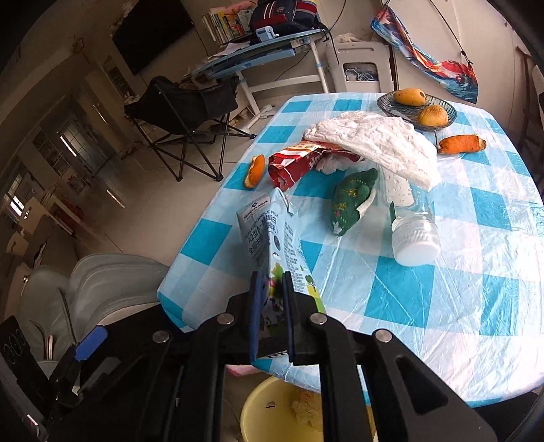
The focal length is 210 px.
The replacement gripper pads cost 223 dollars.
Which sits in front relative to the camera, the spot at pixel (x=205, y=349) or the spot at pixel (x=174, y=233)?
The spot at pixel (x=205, y=349)
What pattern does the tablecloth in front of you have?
Blue and white checks
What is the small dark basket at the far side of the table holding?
Yellow-orange items that look like fruit
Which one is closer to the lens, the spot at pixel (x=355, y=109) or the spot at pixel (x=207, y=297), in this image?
The spot at pixel (x=207, y=297)
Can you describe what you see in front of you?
A black gripper reaches toward a package on a covered table that also holds a bottle, a white plastic bag, a green object and a basket, with chairs and a desk in the background.
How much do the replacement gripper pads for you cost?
223 dollars
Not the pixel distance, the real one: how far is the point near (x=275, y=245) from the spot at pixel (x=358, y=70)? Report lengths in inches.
47.7 inches
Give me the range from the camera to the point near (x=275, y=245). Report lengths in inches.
5.0 inches
